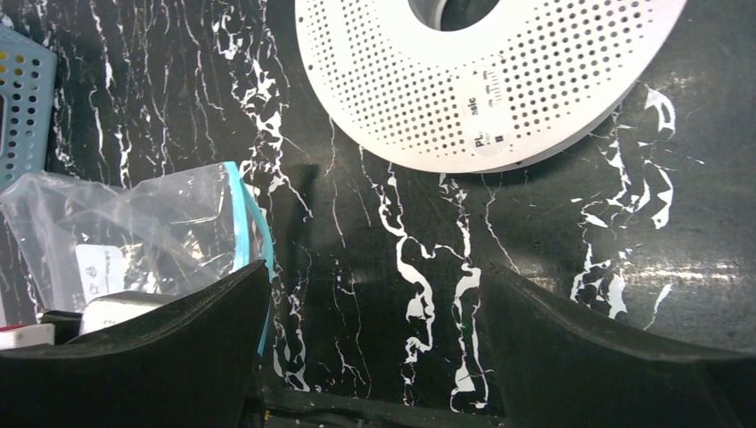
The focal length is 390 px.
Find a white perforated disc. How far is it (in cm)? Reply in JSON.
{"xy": [499, 80], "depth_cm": 18.7}
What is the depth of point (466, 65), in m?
0.193
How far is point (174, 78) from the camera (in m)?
0.385
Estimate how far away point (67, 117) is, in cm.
47.9
